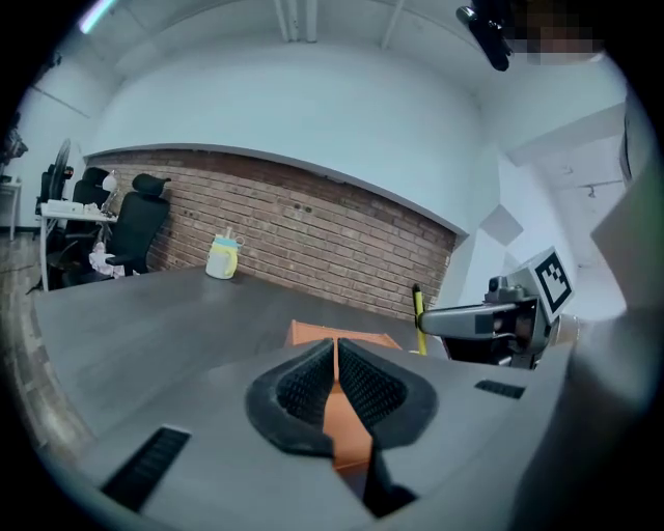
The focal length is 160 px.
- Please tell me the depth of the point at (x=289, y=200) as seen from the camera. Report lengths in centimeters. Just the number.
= 88.1
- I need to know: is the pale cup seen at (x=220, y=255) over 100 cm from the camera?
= no
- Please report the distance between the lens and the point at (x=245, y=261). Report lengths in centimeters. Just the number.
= 88.9
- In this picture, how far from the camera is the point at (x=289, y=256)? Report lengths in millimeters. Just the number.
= 908
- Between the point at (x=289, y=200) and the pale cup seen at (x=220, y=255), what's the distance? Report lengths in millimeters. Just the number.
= 521
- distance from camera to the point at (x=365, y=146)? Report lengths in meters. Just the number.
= 0.762
